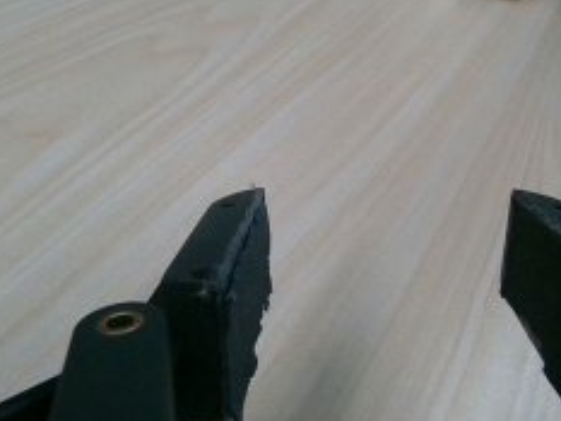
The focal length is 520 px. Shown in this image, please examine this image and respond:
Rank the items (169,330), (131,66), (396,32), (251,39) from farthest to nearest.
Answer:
1. (396,32)
2. (251,39)
3. (131,66)
4. (169,330)

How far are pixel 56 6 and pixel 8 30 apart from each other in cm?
2.6

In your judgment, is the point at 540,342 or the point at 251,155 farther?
the point at 251,155

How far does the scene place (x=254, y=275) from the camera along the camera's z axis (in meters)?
0.090

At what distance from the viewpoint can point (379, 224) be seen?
195mm

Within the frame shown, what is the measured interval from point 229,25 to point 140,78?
60mm

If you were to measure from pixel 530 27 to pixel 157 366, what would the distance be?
34.2cm

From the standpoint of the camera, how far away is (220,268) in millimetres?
77

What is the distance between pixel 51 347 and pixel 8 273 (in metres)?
0.028

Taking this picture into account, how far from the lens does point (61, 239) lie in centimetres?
17.0

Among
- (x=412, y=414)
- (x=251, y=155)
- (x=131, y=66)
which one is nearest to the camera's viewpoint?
(x=412, y=414)

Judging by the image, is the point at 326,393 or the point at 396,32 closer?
the point at 326,393

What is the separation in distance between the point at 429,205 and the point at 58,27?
174mm

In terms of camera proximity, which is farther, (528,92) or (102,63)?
(528,92)

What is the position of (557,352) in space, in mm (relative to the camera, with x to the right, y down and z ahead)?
(44, 23, 79)

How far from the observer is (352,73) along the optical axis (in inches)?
9.91

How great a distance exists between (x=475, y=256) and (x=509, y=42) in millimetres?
176

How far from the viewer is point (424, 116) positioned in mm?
241

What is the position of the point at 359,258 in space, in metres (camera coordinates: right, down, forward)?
(0.028, 0.017, 0.184)

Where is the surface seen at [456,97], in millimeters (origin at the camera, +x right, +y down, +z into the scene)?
(89, -57, 255)

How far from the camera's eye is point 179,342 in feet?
0.248

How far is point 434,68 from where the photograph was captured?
26.8 cm

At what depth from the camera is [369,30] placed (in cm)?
28.0
